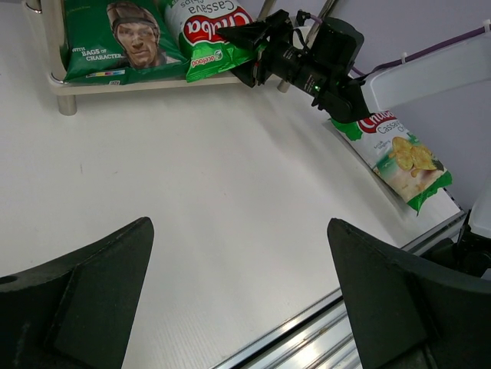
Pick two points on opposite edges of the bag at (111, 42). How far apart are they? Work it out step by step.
Actual span ≈ 14.9 cm
Endpoints: (68, 42), (173, 42)
Apparent span = 173 - 68 = 105 px
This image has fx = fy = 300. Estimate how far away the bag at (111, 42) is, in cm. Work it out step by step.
Depth = focal length × actual span / apparent span = 300 × 14.9 / 105 = 42.6 cm
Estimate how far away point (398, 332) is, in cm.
8.4
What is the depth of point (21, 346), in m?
0.06
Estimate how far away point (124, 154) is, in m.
0.47
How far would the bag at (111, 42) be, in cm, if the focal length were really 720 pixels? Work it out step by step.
Depth = focal length × actual span / apparent span = 720 × 14.9 / 105 = 102.2 cm
